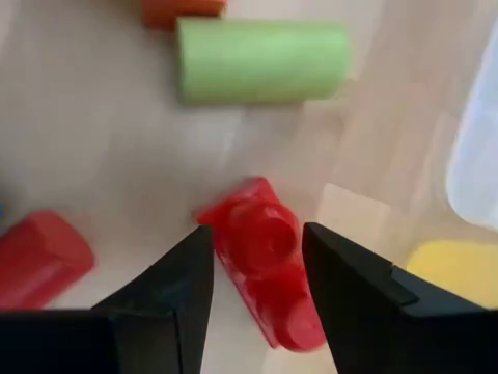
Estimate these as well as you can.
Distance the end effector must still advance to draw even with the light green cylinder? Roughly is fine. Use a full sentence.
The remaining forward travel before the fingers are even with the light green cylinder is 1 inch.
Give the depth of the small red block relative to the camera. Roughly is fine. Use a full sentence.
Seen from the camera, the small red block lies at a depth of 5 inches.
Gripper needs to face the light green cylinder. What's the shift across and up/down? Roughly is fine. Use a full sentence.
To face the light green cylinder head-on, the hand should translate 0 inches to the right and 2 inches up.
